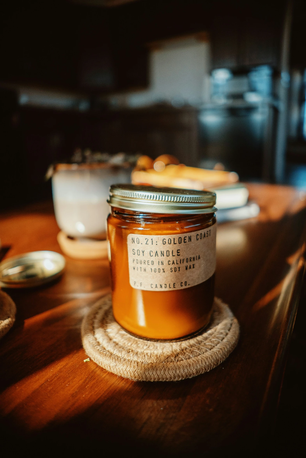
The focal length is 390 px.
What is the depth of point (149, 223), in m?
0.246
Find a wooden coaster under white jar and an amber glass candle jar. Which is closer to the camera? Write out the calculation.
Wooden coaster under white jar: at (82, 247), depth ≈ 42.4 cm
Amber glass candle jar: at (162, 260), depth ≈ 24.5 cm
Compare the depths: 24.5 < 42.4
Closer to the camera: amber glass candle jar
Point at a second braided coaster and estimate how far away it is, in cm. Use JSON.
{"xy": [157, 352], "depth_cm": 25.3}
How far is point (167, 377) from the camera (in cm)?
24.0
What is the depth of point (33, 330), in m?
0.294
